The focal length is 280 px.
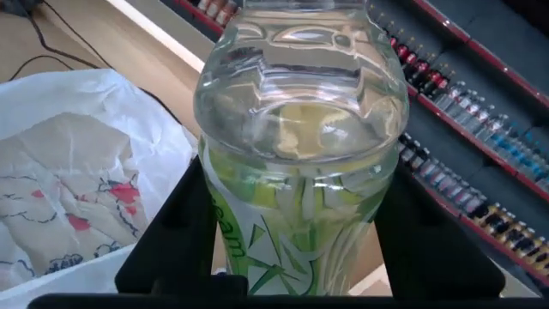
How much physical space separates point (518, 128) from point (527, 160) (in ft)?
0.695

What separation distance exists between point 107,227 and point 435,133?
1.977 meters

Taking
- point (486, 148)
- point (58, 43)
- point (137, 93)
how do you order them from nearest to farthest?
point (137, 93) < point (58, 43) < point (486, 148)

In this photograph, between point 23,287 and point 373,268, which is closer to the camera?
point 23,287

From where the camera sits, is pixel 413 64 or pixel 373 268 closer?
pixel 373 268

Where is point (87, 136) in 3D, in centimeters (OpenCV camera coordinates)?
(-27.3, -2.6, 41.1)

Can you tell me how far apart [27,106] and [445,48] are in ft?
6.382

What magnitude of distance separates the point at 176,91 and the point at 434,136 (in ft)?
5.873

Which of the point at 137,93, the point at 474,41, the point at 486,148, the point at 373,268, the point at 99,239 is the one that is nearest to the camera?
the point at 99,239

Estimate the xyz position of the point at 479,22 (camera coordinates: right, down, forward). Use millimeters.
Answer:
(1173, -750, 1581)

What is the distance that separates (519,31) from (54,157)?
217.0cm

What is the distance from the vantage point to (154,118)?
0.426 meters

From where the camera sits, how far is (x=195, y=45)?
0.474 m

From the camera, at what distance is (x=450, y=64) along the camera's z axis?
5.469 feet

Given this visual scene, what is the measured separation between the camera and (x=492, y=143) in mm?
1739

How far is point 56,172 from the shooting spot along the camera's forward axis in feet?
1.160

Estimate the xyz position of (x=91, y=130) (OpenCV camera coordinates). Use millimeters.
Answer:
(-271, -37, 417)

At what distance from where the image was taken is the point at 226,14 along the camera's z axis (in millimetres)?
1629

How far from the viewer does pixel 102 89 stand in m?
0.377

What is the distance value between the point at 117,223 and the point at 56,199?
0.071 meters

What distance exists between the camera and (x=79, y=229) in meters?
0.317

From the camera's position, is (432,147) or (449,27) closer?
(449,27)

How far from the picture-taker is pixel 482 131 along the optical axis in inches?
68.10
